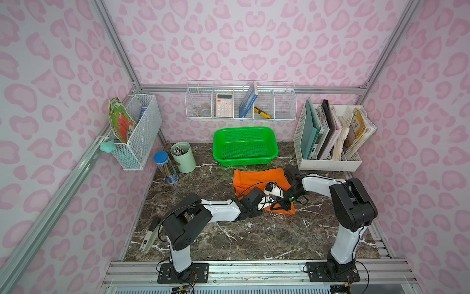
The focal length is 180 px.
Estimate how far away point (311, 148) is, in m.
0.951
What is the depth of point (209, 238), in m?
0.844
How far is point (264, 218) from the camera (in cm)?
89.9
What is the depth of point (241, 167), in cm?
110.0
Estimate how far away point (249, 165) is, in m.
1.104
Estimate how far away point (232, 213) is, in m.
0.630
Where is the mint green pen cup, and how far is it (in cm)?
(182, 150), 95.4 cm
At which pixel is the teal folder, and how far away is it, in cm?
(311, 131), 88.2 cm
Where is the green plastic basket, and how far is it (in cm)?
(236, 146), 120.8 cm
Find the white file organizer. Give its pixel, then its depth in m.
(316, 136), 0.883 m
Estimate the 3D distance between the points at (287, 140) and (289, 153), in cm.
12.8
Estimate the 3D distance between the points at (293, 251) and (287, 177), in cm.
32.5
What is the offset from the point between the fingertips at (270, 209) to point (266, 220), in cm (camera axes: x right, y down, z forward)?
-2.1, 5.1, -1.4
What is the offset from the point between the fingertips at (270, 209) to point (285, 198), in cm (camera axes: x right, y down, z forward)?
5.5, -6.9, -7.3
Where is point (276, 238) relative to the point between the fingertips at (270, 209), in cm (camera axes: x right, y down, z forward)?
1.9, 11.5, -6.6
